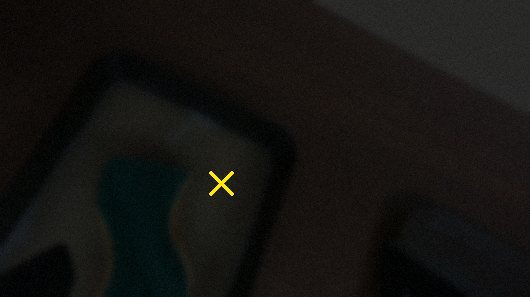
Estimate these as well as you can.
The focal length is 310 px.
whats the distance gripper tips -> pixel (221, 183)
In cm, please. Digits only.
19.0
